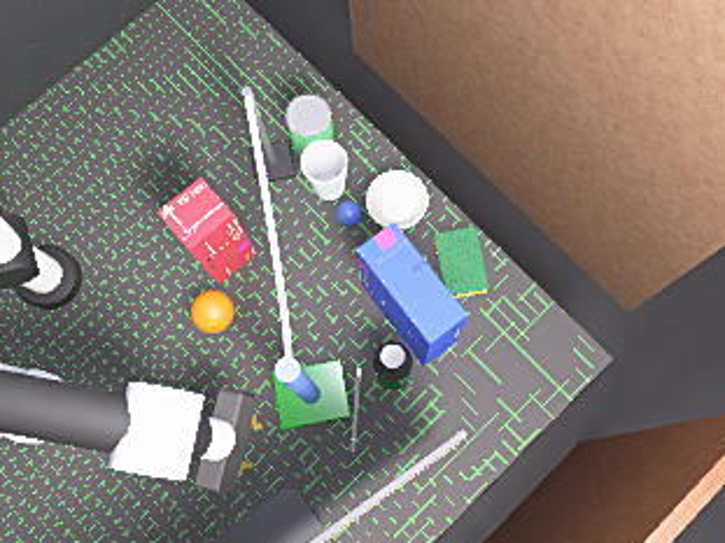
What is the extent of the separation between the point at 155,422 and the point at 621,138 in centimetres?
95.2

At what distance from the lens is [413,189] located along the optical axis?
133.2 cm

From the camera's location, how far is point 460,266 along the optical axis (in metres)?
1.29

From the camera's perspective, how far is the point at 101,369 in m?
1.30

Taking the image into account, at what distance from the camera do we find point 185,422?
0.88 meters

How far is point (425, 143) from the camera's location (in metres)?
2.17

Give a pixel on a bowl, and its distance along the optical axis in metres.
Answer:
(397,199), 1.340 metres

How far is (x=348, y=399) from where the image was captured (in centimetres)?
127.4

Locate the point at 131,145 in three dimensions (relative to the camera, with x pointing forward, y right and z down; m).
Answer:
(1.380, -0.364, -0.199)

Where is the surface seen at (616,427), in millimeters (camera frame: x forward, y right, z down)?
(1993, 582, 357)

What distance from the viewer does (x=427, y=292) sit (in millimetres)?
1084

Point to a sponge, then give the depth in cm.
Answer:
[462,262], 129.3 cm

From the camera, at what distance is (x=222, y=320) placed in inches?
49.65

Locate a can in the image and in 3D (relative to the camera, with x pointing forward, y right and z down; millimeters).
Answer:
(308, 122), at (1248, -77, -215)

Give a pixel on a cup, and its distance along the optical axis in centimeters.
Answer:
(325, 166), 133.1 centimeters
